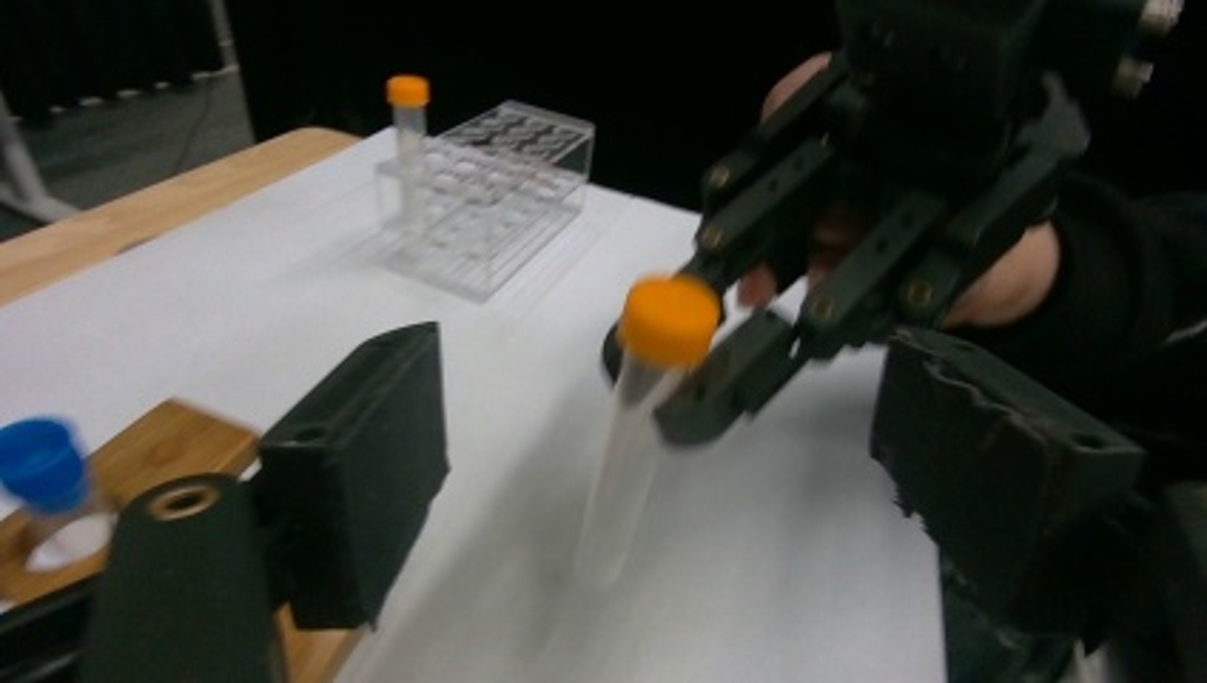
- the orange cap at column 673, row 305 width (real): 0.021 m
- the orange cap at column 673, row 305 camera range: 0.133 m
